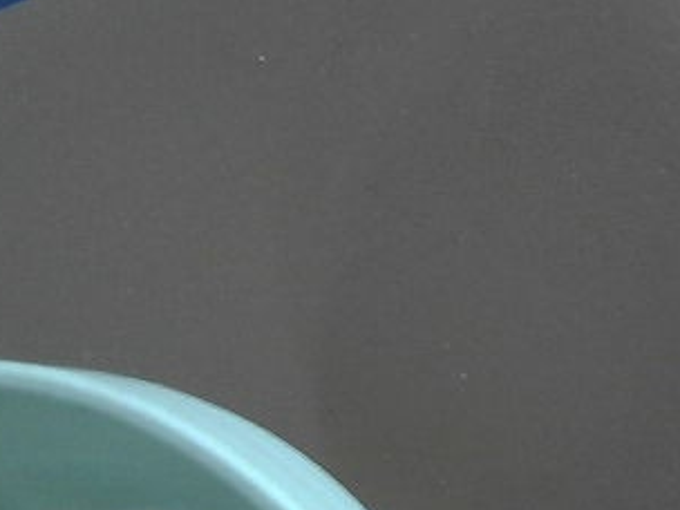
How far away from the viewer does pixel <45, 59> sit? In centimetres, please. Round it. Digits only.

26

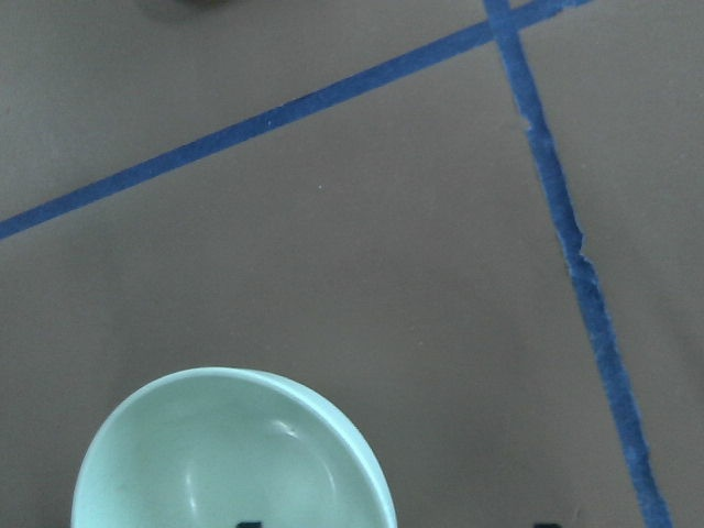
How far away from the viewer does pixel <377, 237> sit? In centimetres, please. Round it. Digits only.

23

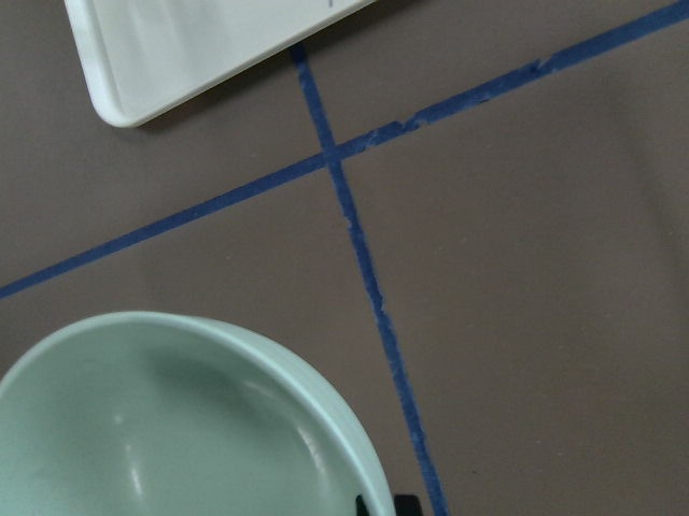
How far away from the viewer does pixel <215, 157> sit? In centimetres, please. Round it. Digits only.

36

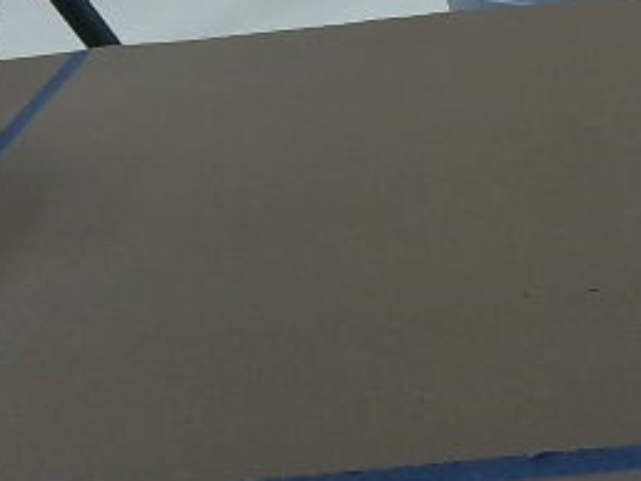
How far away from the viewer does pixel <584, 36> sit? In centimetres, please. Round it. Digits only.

58

